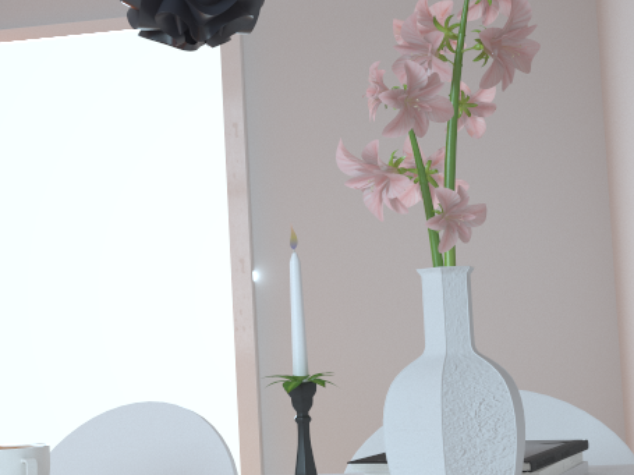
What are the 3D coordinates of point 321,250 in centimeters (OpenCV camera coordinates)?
(1, 4, 393)

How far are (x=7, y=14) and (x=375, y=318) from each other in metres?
1.61

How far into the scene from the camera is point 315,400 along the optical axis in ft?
12.8

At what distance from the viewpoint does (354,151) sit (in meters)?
3.94

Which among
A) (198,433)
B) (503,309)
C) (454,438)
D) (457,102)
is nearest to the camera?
(454,438)

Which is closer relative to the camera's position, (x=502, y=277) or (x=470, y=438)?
(x=470, y=438)

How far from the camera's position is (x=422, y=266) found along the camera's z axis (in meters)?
3.88

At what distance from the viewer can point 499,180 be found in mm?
3861

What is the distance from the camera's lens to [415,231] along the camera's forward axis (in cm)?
389

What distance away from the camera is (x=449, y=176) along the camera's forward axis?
4.06 ft

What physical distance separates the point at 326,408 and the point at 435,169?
2.70 meters

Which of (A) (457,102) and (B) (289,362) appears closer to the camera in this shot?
(A) (457,102)

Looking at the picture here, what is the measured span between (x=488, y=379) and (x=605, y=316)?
2.69 m

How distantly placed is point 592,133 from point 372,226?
28.8 inches

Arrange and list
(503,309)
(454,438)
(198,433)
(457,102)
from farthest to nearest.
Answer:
(503,309)
(198,433)
(457,102)
(454,438)

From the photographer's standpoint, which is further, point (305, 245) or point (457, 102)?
point (305, 245)

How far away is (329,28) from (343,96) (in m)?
0.23

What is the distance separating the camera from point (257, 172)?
3980 millimetres

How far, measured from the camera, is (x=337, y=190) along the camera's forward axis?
3935 millimetres

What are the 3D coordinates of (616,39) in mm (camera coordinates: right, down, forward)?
(789, -521, 3306)

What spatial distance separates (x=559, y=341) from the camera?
3.79 m

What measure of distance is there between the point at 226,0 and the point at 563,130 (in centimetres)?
258

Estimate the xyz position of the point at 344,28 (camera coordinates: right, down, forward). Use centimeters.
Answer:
(9, -67, 397)
